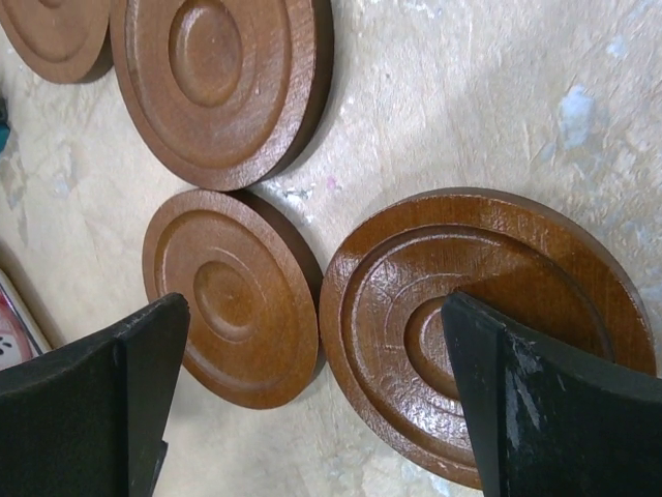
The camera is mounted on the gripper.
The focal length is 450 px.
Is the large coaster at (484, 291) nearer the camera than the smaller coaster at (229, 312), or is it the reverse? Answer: the large coaster
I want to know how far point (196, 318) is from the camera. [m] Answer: about 0.225 metres
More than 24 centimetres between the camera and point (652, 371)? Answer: no
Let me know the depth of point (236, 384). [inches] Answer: about 8.7 inches
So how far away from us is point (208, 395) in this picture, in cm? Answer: about 25.8 centimetres
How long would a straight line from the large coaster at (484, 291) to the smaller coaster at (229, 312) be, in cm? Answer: about 12.3 centimetres
